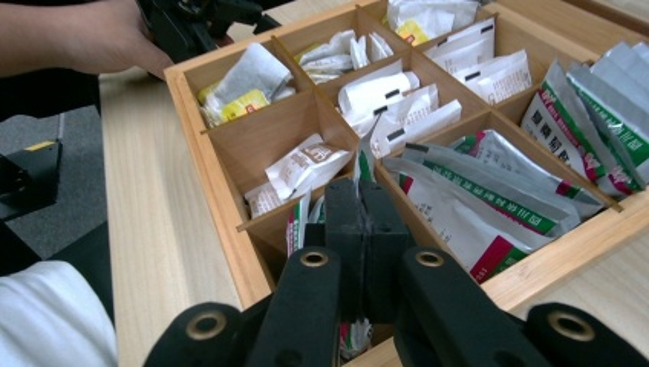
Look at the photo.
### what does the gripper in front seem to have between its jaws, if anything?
looks like a green and silver packet

### How far back from the lens is the box at (207, 167)? A rough figure will do.
17 cm

### Say the depth of the point at (176, 46). A rough figure will do.
27 cm

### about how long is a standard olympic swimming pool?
an olympic pool is 50 metres long.

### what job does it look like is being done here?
it looks like someone is using grippers to pick up or sort packets in a divided wooden box.

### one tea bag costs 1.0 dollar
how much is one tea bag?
1.0 dollar

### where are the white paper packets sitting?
they're in the compartments of the wooden box, which is on a light wood table.

